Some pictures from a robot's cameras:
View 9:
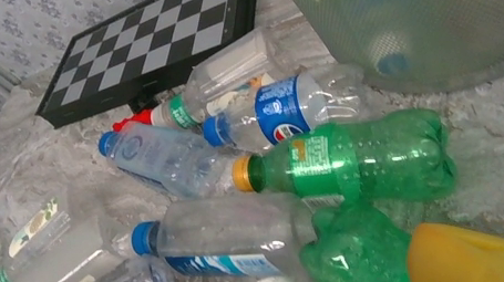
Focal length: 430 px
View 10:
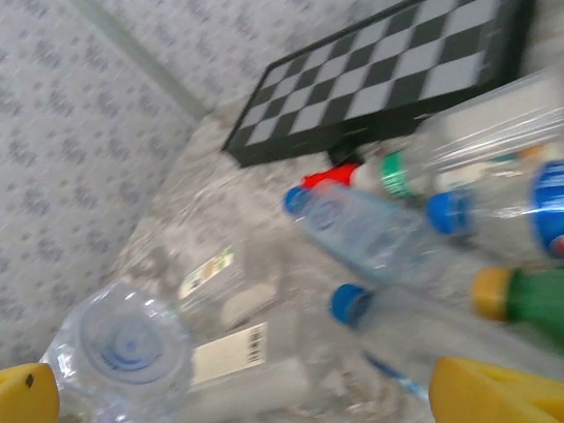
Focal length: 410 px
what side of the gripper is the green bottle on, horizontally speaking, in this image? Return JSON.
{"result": "right"}

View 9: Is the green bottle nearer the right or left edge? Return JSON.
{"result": "right"}

